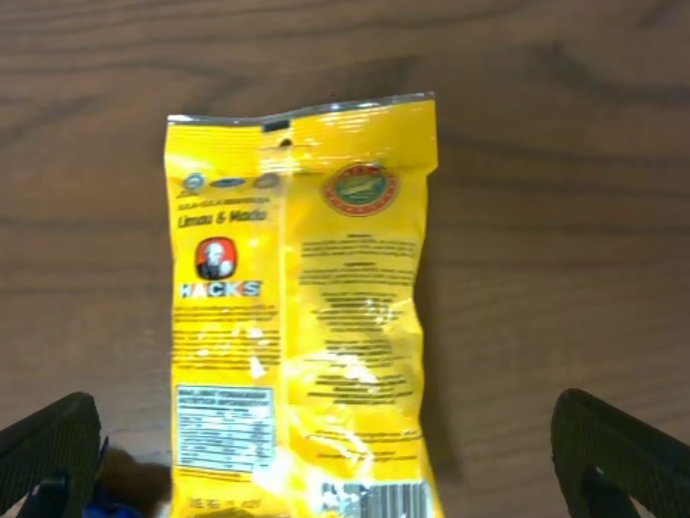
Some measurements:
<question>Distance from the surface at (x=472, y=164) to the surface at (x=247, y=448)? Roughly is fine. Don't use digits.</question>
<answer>Six inches.</answer>
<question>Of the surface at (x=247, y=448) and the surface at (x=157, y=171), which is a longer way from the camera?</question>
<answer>The surface at (x=157, y=171).</answer>
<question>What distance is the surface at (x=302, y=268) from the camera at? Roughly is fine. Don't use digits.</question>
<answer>Seven inches.</answer>
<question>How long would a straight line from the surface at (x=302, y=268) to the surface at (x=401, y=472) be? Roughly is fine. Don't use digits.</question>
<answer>Three inches.</answer>
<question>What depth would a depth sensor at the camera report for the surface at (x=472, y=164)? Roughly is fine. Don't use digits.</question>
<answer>Eight inches.</answer>
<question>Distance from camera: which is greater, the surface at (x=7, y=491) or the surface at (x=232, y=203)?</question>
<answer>The surface at (x=232, y=203).</answer>
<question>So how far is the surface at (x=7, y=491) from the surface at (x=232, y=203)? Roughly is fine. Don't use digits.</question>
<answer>Five inches.</answer>
